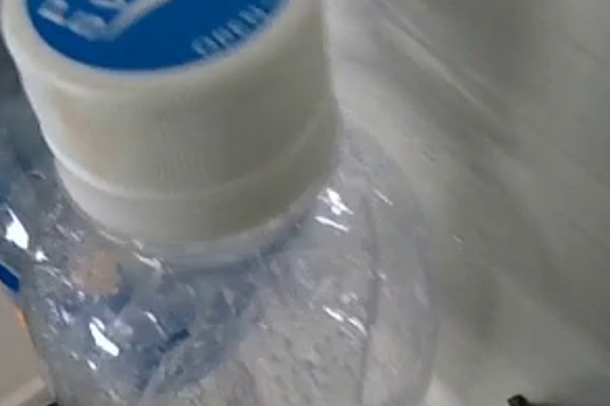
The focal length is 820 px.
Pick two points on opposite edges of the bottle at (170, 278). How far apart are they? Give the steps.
Physical size ≈ 5.4 cm
Endpoints: (31, 335), (405, 183)
Size in the image = √((405 − 31)² + (335 − 183)²) = 404 px
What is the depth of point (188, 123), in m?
0.069
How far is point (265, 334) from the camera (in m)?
0.093
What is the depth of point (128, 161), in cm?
7.2
